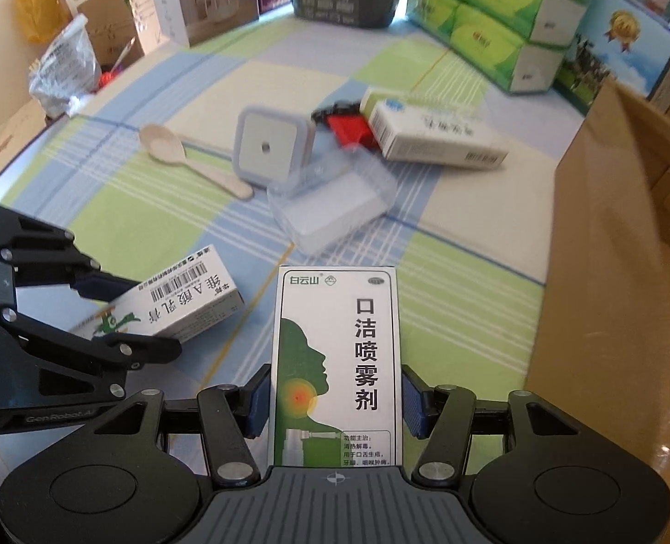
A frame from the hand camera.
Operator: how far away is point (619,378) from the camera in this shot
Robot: about 9.8 centimeters
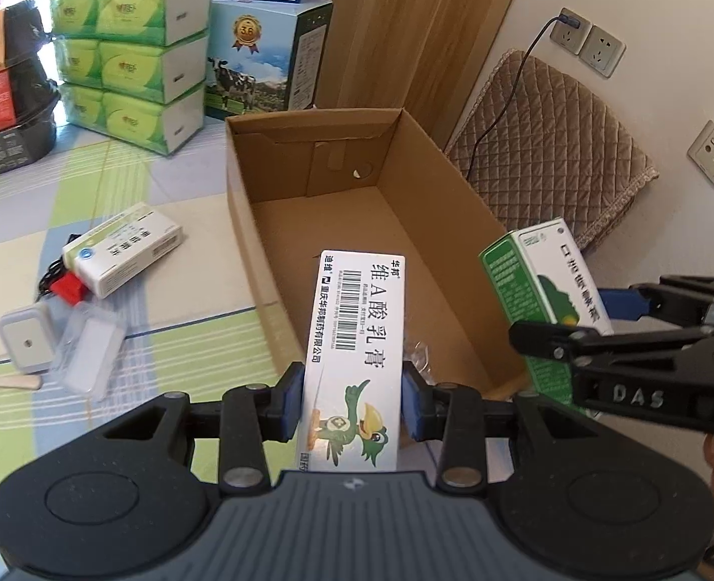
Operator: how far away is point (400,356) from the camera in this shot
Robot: about 14.3 centimeters
